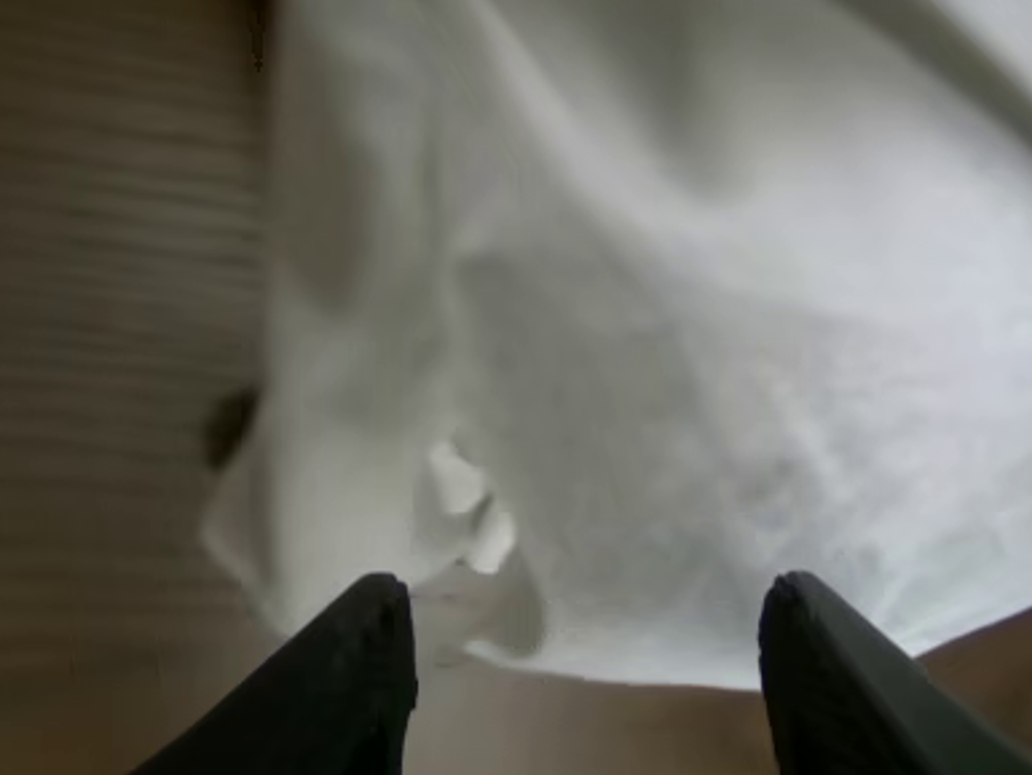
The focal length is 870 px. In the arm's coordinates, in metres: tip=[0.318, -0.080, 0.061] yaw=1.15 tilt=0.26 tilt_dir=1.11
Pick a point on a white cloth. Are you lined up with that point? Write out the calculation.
White cloth: at (754, 307)
Spot straight below the gripper: (487, 325)
Error right in the image ≈ 0.052 m
Error up in the image ≈ -0.003 m
Image right, in the arm's axes = (cos(yaw), sin(yaw)) = (cos(1.15), sin(1.15)) = (0.408, 0.913)
Image up, in the arm's axes = (-sin(yaw), cos(yaw)) = (-0.913, 0.408)
Move = error right × image right + error up × image up = 0.052 × (0.408, 0.913) + (-0.003) × (-0.913, 0.408) = (0.024, 0.046) m
Goal = tip + move = (0.318, -0.080) + (0.024, 0.046) = (0.342, -0.034) m
Length of the move = √(0.024² + 0.046²) = 0.052 m
Lined up (within 0.02 m)? 0.052 ≥ 0.02, so no
